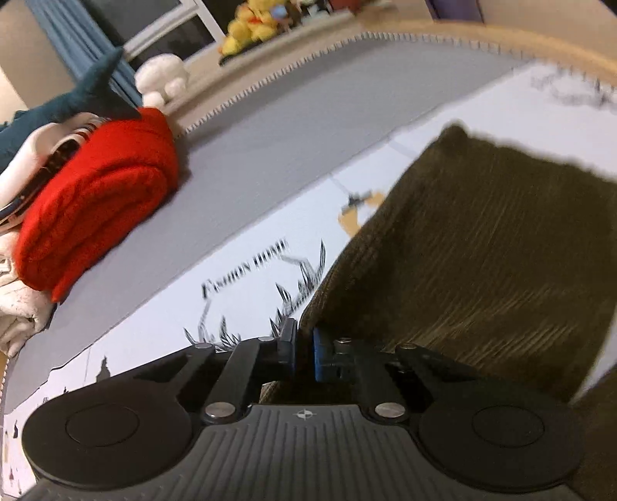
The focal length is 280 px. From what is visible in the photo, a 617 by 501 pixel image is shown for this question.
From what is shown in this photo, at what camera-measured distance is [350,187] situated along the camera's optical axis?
33.5 cm

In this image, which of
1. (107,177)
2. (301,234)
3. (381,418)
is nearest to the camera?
(381,418)

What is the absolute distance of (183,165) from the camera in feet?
2.354

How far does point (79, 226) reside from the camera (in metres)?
0.534

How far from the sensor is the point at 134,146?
0.545 meters

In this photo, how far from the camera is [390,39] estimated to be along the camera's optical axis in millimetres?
736

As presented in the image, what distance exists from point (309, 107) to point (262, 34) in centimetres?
70.6

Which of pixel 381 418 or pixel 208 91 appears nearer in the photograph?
pixel 381 418

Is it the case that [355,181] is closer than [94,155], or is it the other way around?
[355,181]

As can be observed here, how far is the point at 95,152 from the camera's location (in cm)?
51.2

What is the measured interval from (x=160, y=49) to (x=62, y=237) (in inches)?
60.58

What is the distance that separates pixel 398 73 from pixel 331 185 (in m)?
0.377

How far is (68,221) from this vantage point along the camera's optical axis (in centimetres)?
49.9

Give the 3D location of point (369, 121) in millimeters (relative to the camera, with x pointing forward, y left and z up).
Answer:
(416, -103, 218)

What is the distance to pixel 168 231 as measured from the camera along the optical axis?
0.502 meters

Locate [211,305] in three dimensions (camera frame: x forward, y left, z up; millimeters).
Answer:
(320, 107, -53)

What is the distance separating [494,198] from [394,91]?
37.4 cm

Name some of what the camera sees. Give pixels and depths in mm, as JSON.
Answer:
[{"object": "pants", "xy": [481, 251], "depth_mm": 170}, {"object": "red folded blanket", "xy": [96, 208], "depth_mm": 528}, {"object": "grey bed sheet", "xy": [289, 146], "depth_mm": 481}]
